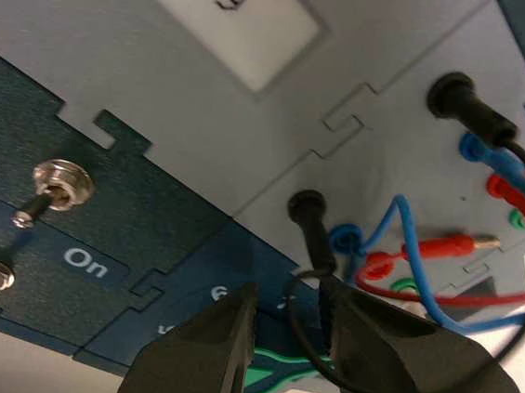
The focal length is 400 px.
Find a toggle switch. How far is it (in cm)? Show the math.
Pixel: (62, 180)
Edges: (36, 167), (56, 210)
Size in pixels = sqrt((56 - 36)**2 + (210 - 167)**2) = 47 px
True size ~ 1.4 cm
Distance from the camera = focal length * true size / size in pixels = 400 * 1.4 / 47 = 11.9 cm
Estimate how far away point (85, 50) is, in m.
0.101
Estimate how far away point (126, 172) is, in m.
0.125
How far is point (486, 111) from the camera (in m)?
0.101
